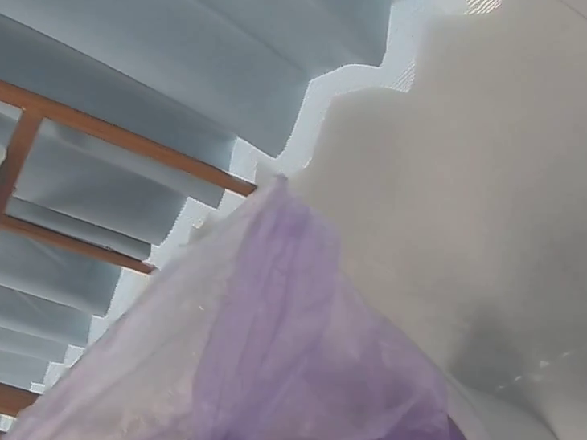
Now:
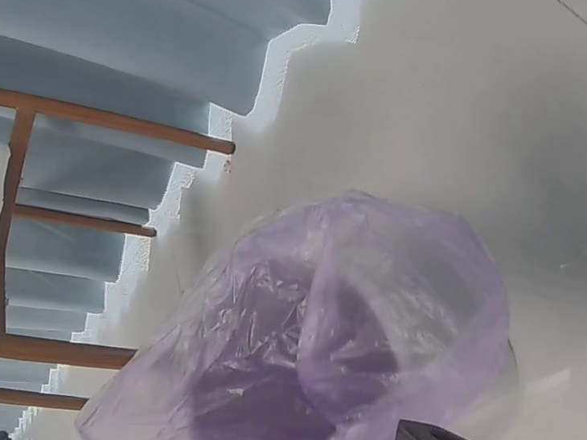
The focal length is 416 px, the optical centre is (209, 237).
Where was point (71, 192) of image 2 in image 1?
[70, 212]
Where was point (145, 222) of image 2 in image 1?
[146, 258]
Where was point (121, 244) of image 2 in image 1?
[117, 277]
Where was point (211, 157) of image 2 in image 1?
[228, 198]
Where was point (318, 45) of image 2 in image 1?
[366, 90]
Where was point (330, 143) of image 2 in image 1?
[368, 200]
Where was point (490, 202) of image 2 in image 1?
[555, 292]
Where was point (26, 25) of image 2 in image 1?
[48, 15]
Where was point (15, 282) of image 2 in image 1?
out of view
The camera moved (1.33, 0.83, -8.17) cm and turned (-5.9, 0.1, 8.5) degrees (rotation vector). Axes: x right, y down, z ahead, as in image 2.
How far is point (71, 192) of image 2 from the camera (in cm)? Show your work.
Same point in image 1: (70, 212)
Lens distortion: small
With the camera's turn undone = (70, 212) rotated by (5.9, -0.1, -8.5) degrees = (63, 190)
Parallax in x = 63 - 71 = -8 px, too small to triangulate
Depth: about 86.4 cm
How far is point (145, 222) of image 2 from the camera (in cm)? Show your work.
Same point in image 1: (146, 258)
Lens distortion: small
With the camera's turn undone = (146, 258) rotated by (5.9, -0.1, -8.5) degrees = (146, 224)
Parallax in y = 224 - 222 = 2 px, too small to triangulate
Depth: about 100.8 cm
